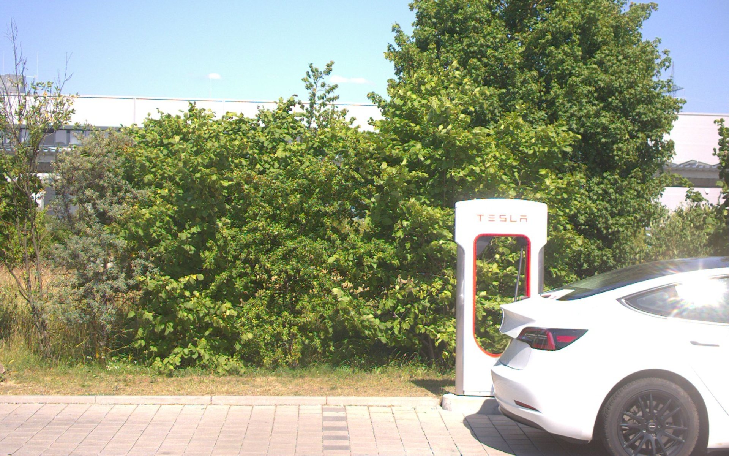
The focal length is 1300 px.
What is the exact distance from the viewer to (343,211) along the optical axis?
13215mm

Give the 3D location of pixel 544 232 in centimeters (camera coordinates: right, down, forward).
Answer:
(158, 8, 1125)

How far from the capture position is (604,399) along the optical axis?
8.80m

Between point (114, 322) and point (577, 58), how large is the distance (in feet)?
21.1

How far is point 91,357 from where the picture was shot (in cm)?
1402

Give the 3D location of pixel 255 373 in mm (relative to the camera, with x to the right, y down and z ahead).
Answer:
(-1085, 1512, 13222)

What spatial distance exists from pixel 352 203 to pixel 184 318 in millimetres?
2147

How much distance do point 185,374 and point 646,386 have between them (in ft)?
18.7

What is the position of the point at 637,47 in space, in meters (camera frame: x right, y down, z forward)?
(3.63, -2.30, 17.13)

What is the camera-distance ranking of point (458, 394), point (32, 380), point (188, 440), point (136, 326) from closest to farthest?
point (188, 440)
point (458, 394)
point (32, 380)
point (136, 326)

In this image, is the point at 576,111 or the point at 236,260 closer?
the point at 236,260

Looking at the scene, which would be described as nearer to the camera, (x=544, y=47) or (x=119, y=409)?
(x=119, y=409)

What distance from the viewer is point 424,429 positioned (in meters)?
10.6

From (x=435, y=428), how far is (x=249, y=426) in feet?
4.93

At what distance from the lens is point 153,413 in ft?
36.1

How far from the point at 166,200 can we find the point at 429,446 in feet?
16.3

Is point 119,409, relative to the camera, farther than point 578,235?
No

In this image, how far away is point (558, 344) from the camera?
8906 mm

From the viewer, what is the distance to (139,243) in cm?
1315

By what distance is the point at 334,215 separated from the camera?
44.9ft

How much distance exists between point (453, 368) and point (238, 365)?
2260 mm

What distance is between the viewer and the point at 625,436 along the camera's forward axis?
8779 millimetres

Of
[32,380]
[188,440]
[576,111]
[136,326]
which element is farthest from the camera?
[576,111]
